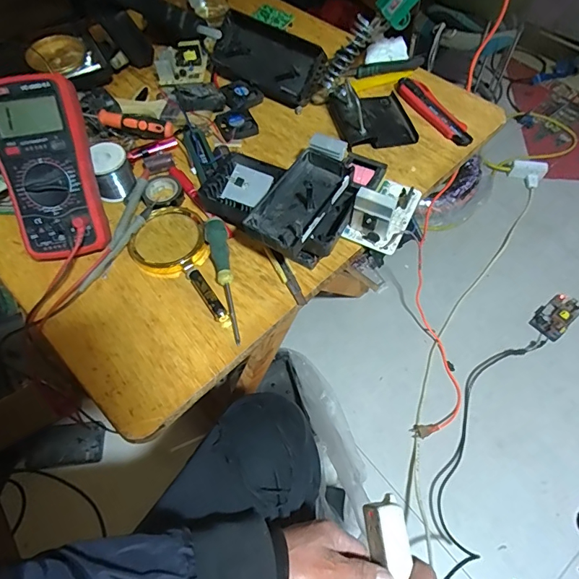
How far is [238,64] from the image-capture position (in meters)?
0.660

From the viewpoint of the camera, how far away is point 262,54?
65.2 centimetres

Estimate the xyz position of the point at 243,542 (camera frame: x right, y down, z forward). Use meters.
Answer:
(-0.042, 0.234, 0.393)

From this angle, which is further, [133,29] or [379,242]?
[133,29]

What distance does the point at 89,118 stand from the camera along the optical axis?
22.35 inches

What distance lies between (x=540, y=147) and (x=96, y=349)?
143.2 centimetres

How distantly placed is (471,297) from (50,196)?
95.4 centimetres

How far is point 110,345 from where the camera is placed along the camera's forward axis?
0.437 meters

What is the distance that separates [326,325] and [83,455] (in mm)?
607

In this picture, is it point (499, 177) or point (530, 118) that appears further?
point (530, 118)

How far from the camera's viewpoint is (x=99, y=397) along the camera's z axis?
41.1 cm

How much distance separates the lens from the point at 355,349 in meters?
1.030

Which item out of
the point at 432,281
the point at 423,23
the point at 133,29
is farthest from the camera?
the point at 423,23

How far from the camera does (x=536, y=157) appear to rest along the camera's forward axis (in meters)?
1.297

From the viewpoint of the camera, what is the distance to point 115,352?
1.419 feet

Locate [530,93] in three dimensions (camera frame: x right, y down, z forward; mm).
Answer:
(831, -677, 1469)

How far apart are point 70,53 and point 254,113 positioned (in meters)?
0.290

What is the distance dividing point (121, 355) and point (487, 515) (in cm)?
77.9

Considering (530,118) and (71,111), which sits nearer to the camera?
(71,111)

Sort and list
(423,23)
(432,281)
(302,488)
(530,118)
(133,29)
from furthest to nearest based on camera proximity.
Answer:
(530,118) > (423,23) > (432,281) > (133,29) > (302,488)

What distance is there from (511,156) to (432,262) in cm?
50.3

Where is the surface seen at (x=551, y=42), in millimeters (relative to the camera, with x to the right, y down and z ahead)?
(914, -861, 1482)

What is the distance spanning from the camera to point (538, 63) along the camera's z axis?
5.001 ft
